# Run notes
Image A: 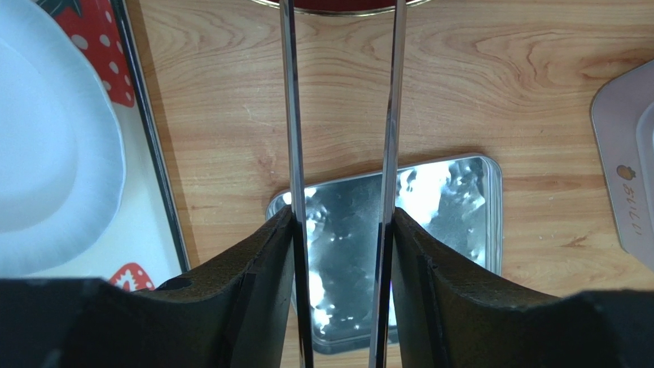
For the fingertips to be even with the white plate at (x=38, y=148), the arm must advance 84 millimetres.
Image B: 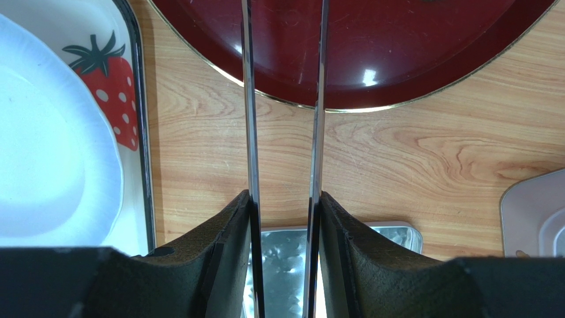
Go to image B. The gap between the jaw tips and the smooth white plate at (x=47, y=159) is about 210 millimetres.
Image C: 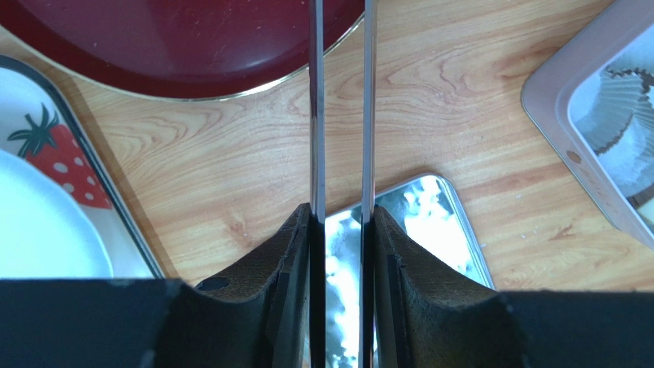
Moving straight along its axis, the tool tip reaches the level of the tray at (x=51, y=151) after 100 millimetres.
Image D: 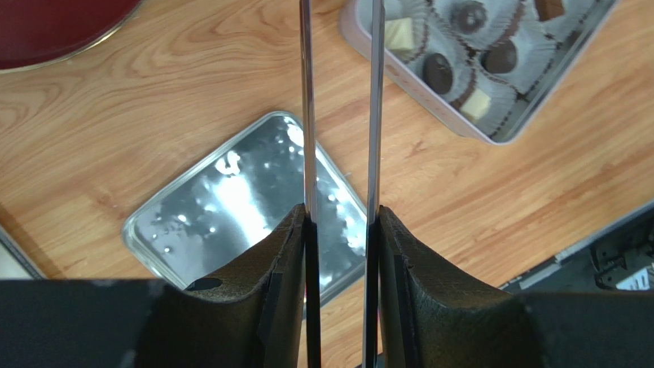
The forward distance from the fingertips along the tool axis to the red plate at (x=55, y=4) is 180 millimetres.
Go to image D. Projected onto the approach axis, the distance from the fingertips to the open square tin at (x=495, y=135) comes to 164 millimetres.
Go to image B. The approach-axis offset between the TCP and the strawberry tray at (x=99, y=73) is 105 millimetres.
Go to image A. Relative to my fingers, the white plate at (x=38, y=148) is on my left.
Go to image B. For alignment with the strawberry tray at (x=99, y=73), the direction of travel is left.
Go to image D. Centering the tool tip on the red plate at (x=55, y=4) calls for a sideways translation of 214 millimetres left.
